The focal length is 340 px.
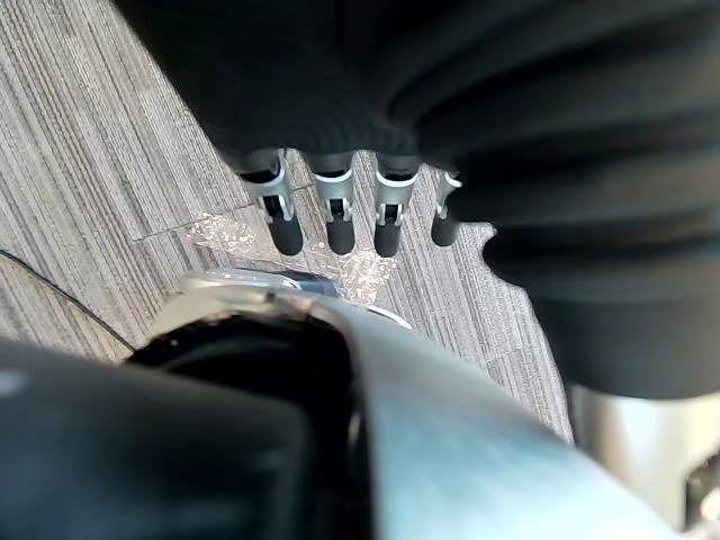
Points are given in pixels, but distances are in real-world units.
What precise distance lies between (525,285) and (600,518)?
0.042 metres

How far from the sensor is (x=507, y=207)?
0.061m

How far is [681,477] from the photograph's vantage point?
0.072 meters

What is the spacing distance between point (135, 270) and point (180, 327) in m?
0.564

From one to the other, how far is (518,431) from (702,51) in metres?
0.066

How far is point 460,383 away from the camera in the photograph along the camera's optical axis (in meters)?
0.075

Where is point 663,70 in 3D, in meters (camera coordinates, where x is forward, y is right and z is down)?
(0.044, 0.039, -0.028)

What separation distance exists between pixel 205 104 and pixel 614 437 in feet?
0.376

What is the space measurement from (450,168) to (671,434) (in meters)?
0.068

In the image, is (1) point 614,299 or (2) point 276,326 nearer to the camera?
(1) point 614,299

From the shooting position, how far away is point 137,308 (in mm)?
598

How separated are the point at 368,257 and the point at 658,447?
0.588 m

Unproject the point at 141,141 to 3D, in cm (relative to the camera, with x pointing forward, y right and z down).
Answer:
(54.5, -36.4, -22.3)

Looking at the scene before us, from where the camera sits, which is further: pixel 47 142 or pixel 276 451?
pixel 47 142

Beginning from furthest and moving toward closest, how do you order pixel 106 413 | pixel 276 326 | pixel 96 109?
pixel 96 109 → pixel 276 326 → pixel 106 413

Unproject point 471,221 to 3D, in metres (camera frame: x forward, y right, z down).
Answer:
(0.070, 0.021, -0.012)

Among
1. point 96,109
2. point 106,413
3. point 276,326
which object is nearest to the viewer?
point 106,413

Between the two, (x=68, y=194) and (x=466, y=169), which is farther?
(x=68, y=194)

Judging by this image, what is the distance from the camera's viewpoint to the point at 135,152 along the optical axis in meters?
0.547

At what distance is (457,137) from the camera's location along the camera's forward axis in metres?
0.061

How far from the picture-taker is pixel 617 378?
0.215 feet

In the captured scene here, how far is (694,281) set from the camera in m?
0.054

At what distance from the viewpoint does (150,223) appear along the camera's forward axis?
1.865 ft
